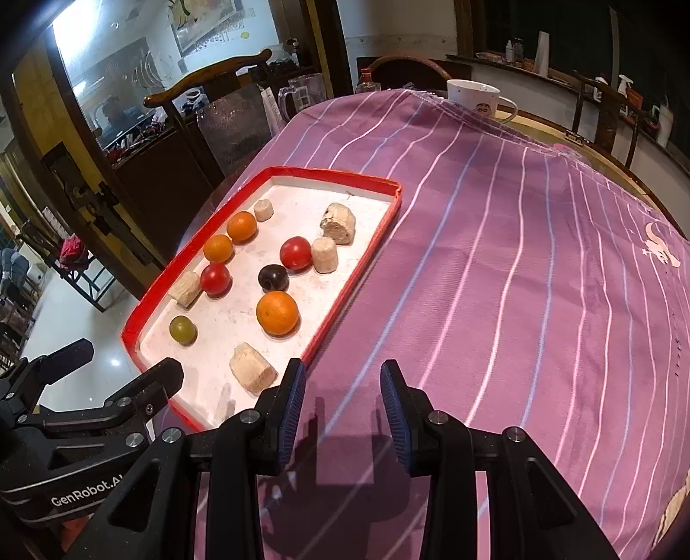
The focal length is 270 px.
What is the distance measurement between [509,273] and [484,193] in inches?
5.12

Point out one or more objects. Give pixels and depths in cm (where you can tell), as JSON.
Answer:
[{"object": "tray", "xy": [362, 267], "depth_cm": 22.1}, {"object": "glass mug", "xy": [301, 92]}, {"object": "white mug", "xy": [472, 97], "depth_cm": 34.2}]

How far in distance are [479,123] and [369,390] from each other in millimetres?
478

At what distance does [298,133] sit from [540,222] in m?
0.378

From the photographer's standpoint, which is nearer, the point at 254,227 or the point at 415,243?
the point at 415,243

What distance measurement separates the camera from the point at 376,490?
0.435 ft

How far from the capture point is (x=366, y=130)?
390 mm

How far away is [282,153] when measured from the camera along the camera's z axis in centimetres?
38.4

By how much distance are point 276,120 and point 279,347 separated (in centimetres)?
41.4

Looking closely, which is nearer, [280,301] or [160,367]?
[160,367]

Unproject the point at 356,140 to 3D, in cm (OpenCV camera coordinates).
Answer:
(1.9, -21.4, 36.7)

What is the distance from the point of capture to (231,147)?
63.7 centimetres

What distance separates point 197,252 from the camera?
287 millimetres

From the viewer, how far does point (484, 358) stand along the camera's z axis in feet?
0.580

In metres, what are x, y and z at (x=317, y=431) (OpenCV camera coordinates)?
(-0.019, 0.106, 0.163)

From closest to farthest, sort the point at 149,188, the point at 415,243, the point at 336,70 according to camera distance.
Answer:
the point at 415,243
the point at 149,188
the point at 336,70

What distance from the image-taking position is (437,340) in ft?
0.630

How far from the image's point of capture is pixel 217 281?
23.7cm
